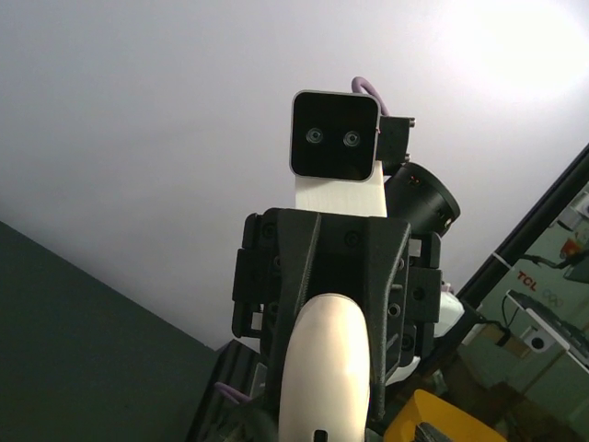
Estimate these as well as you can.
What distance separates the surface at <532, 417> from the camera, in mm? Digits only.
2685
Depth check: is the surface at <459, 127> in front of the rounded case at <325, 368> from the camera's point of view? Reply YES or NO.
NO
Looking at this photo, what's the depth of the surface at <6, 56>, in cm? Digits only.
62.1
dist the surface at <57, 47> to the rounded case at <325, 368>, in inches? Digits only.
27.2
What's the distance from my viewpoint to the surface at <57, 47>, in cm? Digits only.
61.4
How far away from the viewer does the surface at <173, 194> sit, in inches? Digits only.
25.7
